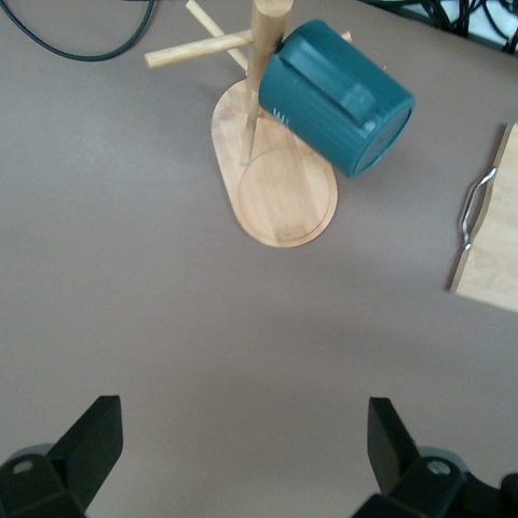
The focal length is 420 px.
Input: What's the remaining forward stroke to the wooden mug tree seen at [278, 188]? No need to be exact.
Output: Roughly 39 cm ahead of the tips.
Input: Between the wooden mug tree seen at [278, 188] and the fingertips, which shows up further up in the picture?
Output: In the picture, the wooden mug tree seen at [278, 188] appears further up.
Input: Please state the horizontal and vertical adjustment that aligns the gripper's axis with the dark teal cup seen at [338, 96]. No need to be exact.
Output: To line the gripper up with the dark teal cup seen at [338, 96] in its own frame, it should move 5 cm to the right and 16 cm up.
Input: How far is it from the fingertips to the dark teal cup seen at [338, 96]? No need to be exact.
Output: 21 cm in a straight line.
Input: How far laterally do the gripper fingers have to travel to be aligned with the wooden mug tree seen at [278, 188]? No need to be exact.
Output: For the wooden mug tree seen at [278, 188]: 2 cm to the right.
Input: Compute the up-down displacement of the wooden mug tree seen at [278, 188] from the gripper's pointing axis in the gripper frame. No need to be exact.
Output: Offset is 13 cm up.
